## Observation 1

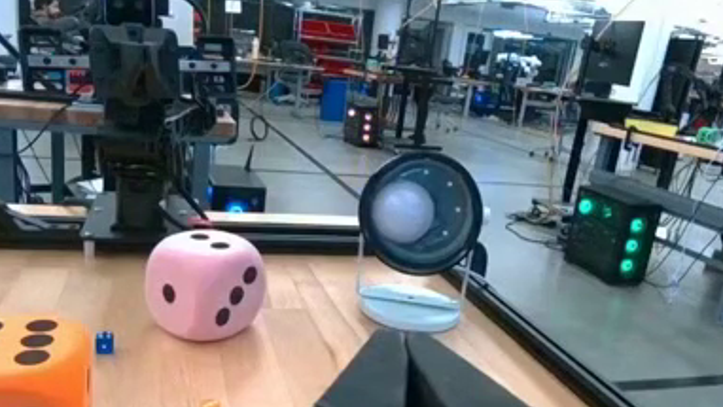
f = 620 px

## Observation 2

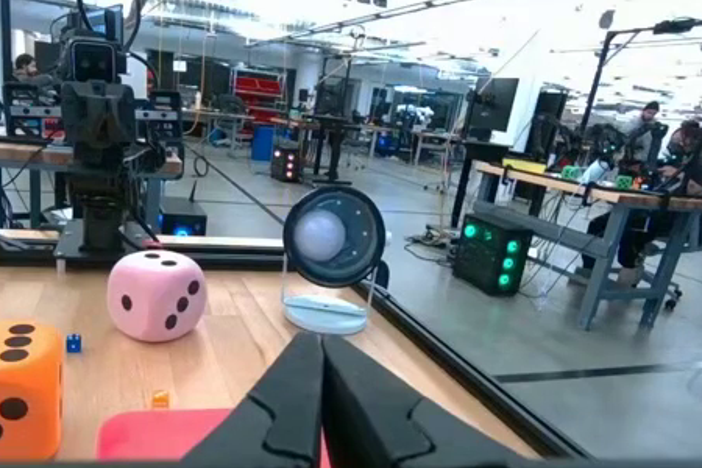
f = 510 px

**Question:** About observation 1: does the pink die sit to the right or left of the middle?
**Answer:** left

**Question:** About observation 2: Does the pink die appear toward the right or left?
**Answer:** left

